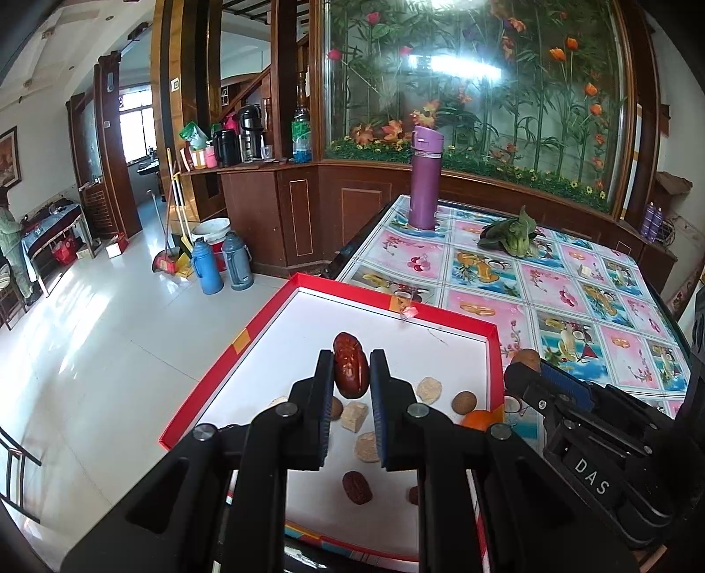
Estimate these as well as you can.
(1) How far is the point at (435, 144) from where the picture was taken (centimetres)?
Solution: 46.3cm
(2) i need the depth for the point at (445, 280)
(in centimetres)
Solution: 41.2cm
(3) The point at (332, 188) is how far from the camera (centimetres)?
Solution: 144.7cm
